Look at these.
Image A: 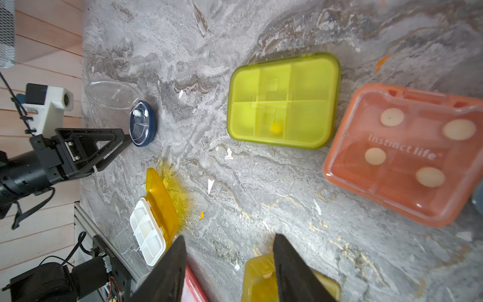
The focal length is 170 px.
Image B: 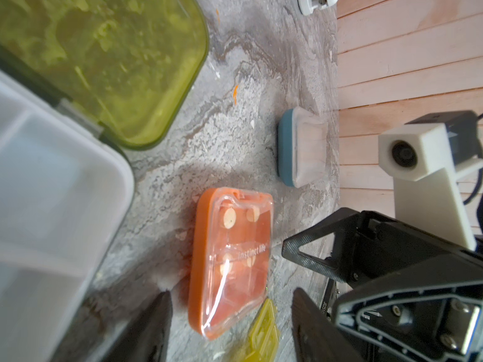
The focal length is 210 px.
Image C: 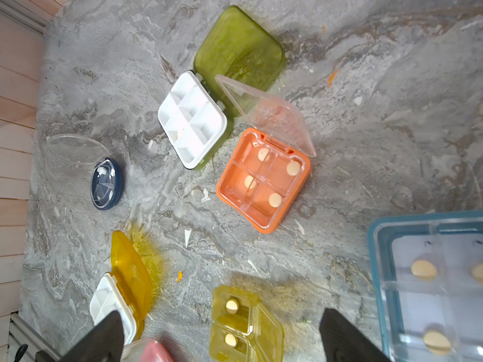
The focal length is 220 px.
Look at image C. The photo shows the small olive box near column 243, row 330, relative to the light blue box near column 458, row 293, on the left.
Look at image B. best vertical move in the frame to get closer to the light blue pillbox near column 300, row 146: up
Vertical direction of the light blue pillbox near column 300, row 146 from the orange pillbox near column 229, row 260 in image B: up
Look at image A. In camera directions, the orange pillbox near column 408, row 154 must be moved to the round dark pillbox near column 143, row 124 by 25.6 centimetres to the left, 4.1 centimetres up and 17.6 centimetres forward.
